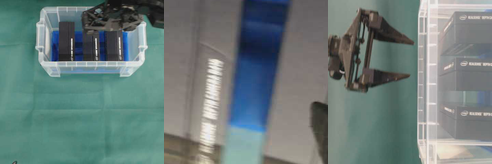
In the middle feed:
The range from the camera to pixel (x=176, y=42) is 231 mm.
The boxes at (x=189, y=37) are at a depth of 229 mm.
Judging by eye, pixel (x=210, y=148) is 251 mm from the camera.
The estimated distance from pixel (x=165, y=11) to the boxes at (x=189, y=37) is 18 mm.
The real-world distance between pixel (x=176, y=42) and pixel (x=215, y=13) is approximately 27 mm.
Looking through the camera, pixel (x=215, y=13) is about 224 mm away.
